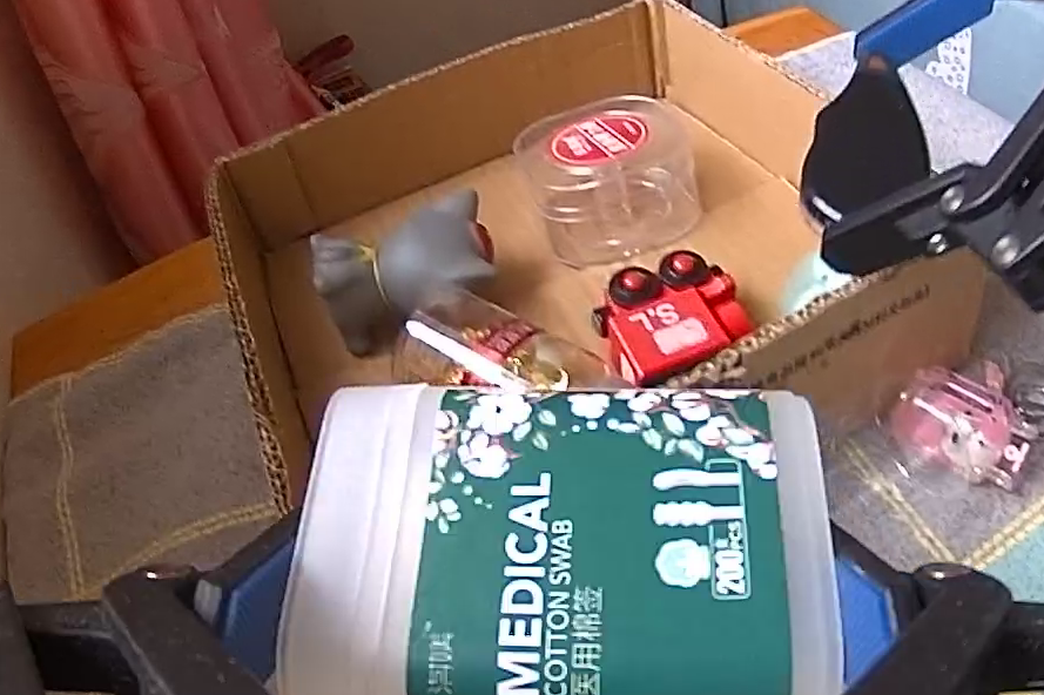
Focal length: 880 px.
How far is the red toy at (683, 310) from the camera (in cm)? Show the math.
Real size ≈ 5.4 cm
Opposite edges: (604, 339), (737, 292)
Size in pixels = √((737 - 604)² + (339 - 292)²) = 141 px
Distance from the camera = focal length · real size / size in pixels = 880 · 5.4 / 141 = 33.7 cm
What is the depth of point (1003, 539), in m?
0.27
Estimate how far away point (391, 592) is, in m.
0.12
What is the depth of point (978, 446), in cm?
28.0
